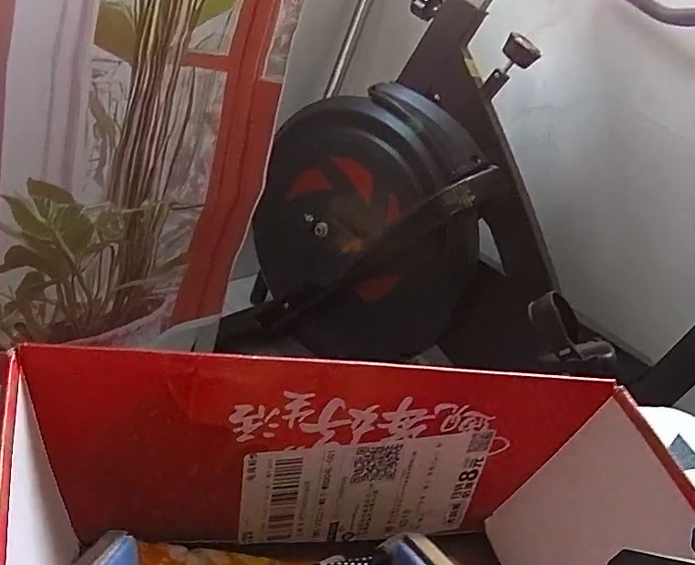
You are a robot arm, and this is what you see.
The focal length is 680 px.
Operator: Checking: how far is the spot at (461, 94) from my camera right now? Answer in cm. Digits only.
Robot: 101.3
Operator: distance camera the spot at (212, 430)
Answer in cm. Digits only.
Robot: 28.2
Operator: What's the length of the vector from the spot at (452, 56) to the spot at (249, 212)? Answer in cm. Digits only.
Robot: 39.5
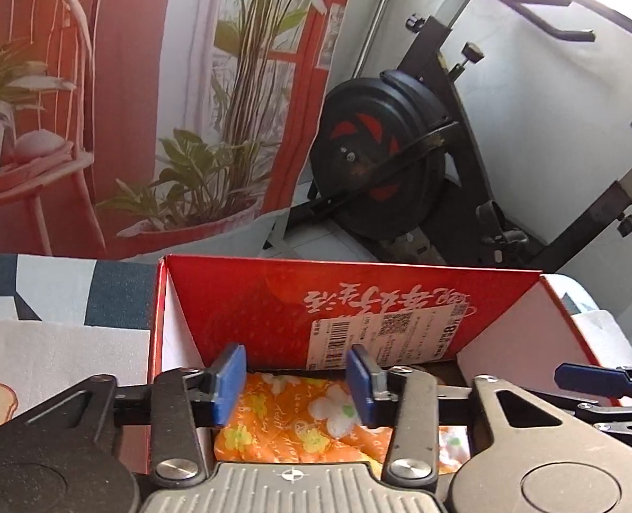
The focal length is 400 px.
Operator: Checking: how far is the spot at (500, 86) from my camera right now? Answer in cm. Digits only.
Robot: 101.4
Operator: distance camera the spot at (187, 68)
Answer in cm. Digits only.
Robot: 57.7
Operator: What's the length of the vector from the spot at (569, 361) to the spot at (500, 86)? Answer in cm. Digits only.
Robot: 101.7
